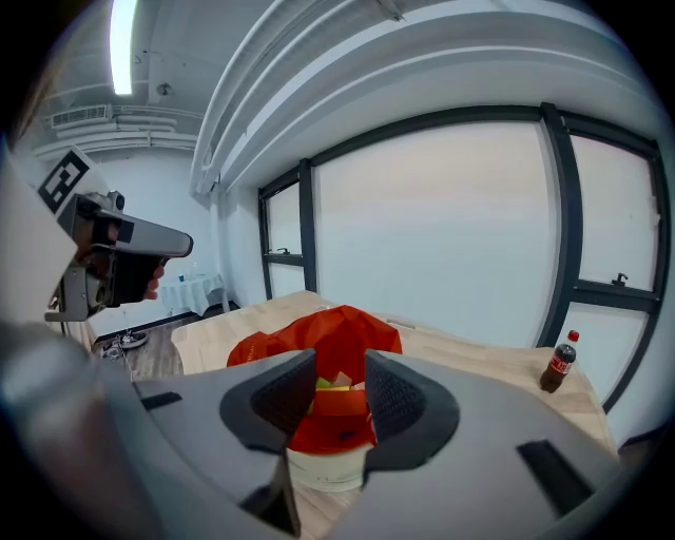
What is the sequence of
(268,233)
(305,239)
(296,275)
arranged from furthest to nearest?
(268,233) > (296,275) > (305,239)

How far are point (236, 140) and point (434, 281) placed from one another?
1807mm

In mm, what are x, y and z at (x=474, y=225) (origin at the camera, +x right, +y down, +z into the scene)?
(666, -234, 633)

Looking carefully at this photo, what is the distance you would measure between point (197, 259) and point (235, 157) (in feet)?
5.52

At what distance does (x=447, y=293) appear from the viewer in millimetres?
774

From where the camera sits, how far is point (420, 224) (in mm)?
811

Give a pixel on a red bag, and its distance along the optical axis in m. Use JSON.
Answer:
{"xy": [316, 332], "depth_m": 0.217}

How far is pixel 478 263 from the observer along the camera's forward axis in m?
0.65

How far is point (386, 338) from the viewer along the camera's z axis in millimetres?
161

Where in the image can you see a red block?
[338, 403]

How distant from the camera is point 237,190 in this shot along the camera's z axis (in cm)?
165.1

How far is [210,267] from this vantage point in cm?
216.2

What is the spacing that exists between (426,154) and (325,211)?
0.83m

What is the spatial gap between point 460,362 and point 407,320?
0.28 metres

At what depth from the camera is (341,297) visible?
1301mm

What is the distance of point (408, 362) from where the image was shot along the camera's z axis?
3.27 inches

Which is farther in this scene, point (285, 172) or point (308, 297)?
point (285, 172)

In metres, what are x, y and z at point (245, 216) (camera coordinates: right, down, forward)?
(-1.182, -0.701, 1.778)

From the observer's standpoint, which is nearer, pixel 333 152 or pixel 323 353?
pixel 323 353
